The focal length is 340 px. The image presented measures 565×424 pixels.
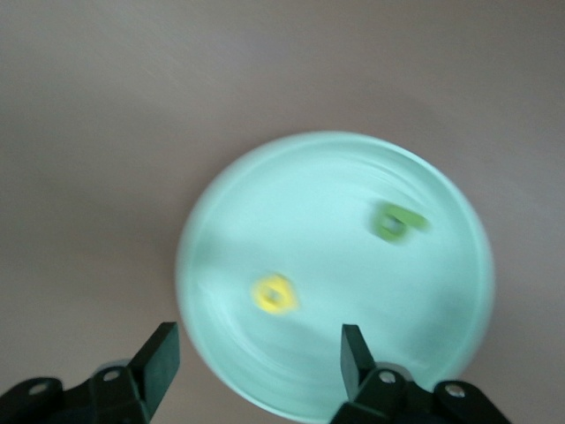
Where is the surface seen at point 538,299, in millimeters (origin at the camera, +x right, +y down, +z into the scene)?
(182, 62, 242)

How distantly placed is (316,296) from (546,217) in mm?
167

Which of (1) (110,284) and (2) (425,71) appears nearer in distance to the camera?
(2) (425,71)

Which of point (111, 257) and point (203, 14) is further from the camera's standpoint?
point (111, 257)

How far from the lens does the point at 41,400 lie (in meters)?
0.098

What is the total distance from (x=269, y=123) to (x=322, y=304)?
132 millimetres

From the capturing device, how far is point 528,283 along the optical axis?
0.240m

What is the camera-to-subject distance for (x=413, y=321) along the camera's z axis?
9.45 inches

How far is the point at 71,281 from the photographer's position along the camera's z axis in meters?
0.257

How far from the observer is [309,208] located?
0.232 m

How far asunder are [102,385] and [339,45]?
21.8cm

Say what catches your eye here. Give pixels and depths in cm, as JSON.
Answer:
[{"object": "green plate", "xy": [335, 176], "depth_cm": 22.6}]

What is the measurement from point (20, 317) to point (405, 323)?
0.293m

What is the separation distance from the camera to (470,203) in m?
0.233

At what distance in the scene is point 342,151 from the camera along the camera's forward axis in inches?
8.55

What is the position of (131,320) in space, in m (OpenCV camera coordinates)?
(-0.118, 0.082, 0.260)

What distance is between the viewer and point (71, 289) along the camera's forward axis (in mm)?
258
